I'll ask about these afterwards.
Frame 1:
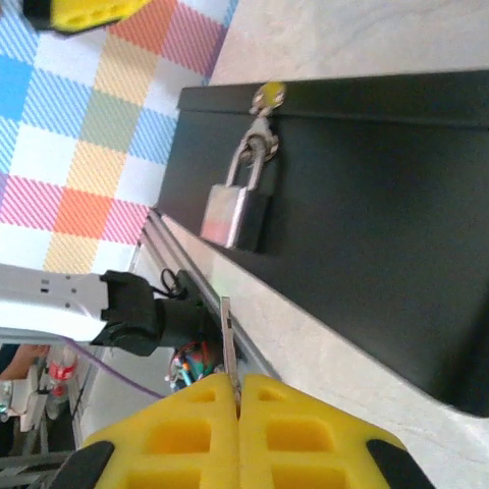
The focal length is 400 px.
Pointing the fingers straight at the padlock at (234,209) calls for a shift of 0.0 inches left and 0.5 inches up.
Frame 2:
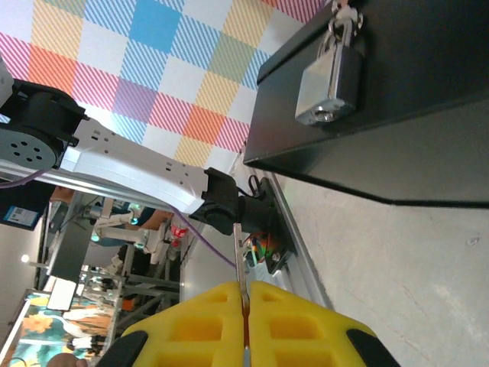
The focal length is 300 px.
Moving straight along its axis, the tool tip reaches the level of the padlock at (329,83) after 2.5 inches.
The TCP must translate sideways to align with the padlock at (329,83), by 1.4 inches right.
